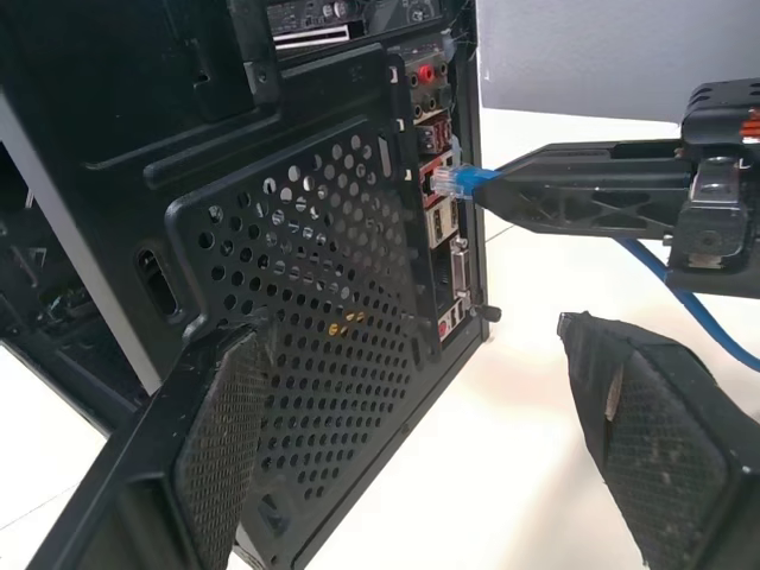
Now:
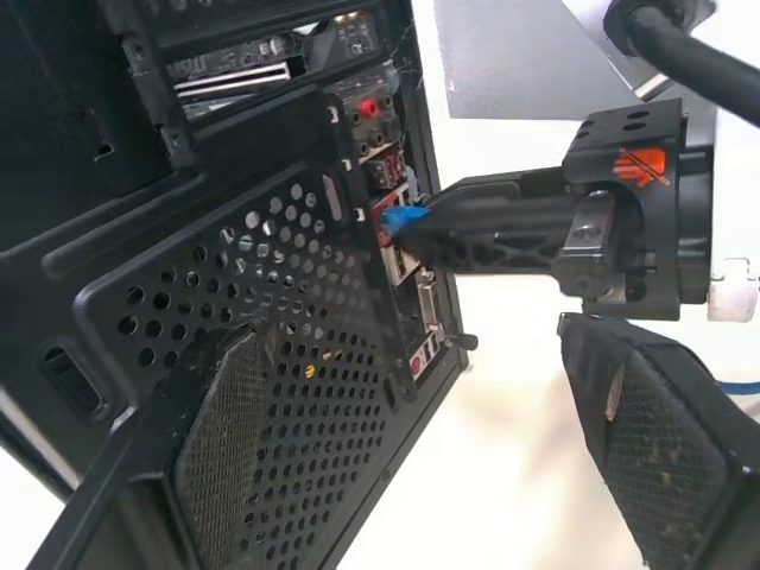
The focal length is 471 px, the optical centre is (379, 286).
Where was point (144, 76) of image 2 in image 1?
[243, 14]
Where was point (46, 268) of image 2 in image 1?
[147, 178]
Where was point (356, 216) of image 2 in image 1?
[404, 175]
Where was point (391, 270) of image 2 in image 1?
[430, 231]
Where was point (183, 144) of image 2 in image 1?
[269, 80]
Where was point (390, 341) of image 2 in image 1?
[422, 300]
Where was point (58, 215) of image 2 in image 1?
[160, 132]
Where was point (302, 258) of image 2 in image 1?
[354, 206]
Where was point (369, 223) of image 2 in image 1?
[416, 184]
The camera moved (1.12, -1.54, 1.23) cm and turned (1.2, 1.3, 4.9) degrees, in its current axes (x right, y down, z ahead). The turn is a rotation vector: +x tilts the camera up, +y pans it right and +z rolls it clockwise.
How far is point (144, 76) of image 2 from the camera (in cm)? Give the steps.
Match in image 1: (243, 14)
Lens distortion: small
Corrected for the turn = (243, 14) rotated by (-1.2, -1.3, -4.9) degrees = (211, 38)
Parallax in x = 211 - 144 = 67 px
Pixels from centre = 211 - 379 = -168 px
Depth = (focal length * move right - pixels from centre * move ahead) / parallax = (471 * 1.12 - (-168) * 1.23) / 67 = (527.52 - (-206.64)) / 67 = 734.16 / 67 = 11.0 cm
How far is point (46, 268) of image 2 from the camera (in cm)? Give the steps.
Match in image 1: (147, 178)
Lens distortion: small
Corrected for the turn = (147, 178) rotated by (-1.2, -1.3, -4.9) degrees = (127, 208)
Parallax in x = 127 - 46 = 81 px
Pixels from centre = 127 - 379 = -252 px
Depth = (focal length * move right - pixels from centre * move ahead) / parallax = (471 * 1.12 - (-252) * 1.23) / 81 = (527.52 - (-309.96)) / 81 = 837.48 / 81 = 10.3 cm
